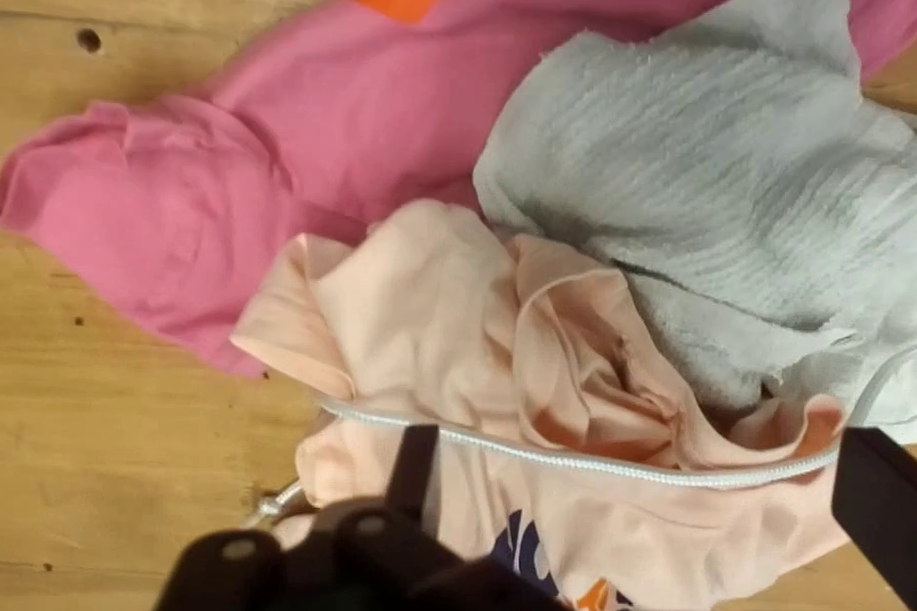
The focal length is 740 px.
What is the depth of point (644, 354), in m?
0.28
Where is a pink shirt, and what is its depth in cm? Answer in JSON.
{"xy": [175, 205], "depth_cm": 33.7}
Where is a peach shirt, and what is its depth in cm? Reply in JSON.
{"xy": [447, 305], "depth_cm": 27.6}
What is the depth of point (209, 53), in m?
0.31
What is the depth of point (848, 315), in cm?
30.3
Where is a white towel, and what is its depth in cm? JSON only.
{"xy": [720, 175], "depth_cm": 27.6}
